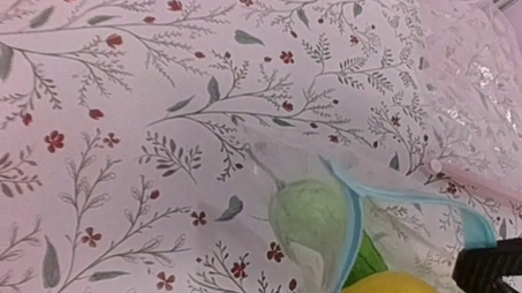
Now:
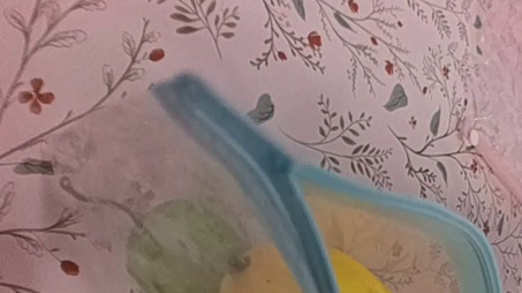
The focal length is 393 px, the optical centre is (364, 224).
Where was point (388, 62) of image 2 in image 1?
[332, 136]
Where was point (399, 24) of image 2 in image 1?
[335, 102]
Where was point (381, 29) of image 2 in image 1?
[319, 113]
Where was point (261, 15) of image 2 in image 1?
[216, 144]
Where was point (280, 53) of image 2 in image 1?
[237, 165]
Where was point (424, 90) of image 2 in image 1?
[375, 144]
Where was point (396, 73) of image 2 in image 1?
[342, 141]
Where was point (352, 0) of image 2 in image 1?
[285, 102]
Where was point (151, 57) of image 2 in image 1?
[152, 196]
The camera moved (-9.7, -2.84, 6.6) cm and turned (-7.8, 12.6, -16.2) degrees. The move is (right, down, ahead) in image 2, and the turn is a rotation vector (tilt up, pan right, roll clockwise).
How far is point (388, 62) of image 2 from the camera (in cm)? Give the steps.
Same point in image 1: (332, 136)
Lens distortion: too large to triangulate
Estimated depth: about 28.3 cm
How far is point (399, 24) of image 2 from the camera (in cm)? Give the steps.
Same point in image 1: (335, 102)
Lens distortion: too large to triangulate
Estimated depth: about 29.2 cm
